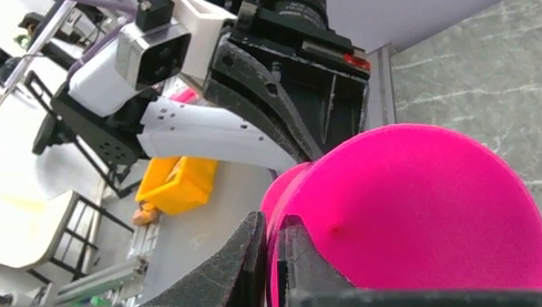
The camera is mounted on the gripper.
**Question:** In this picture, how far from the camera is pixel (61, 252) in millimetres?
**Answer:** 2586 millimetres

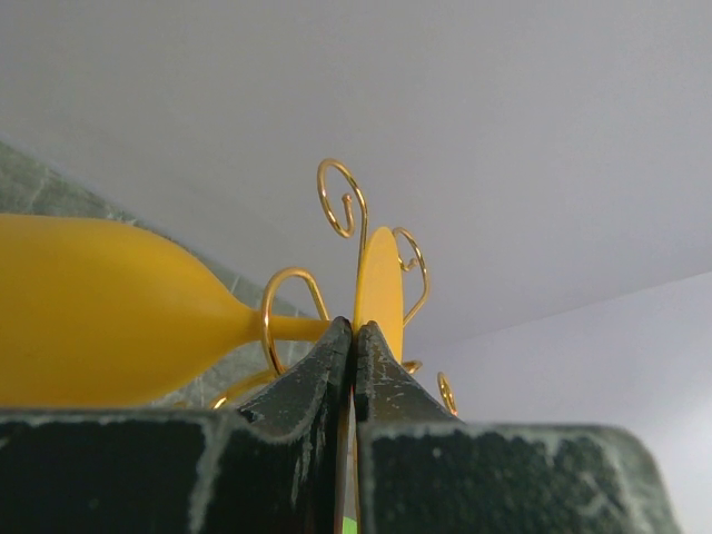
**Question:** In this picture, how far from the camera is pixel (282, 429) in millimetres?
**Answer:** 69 millimetres

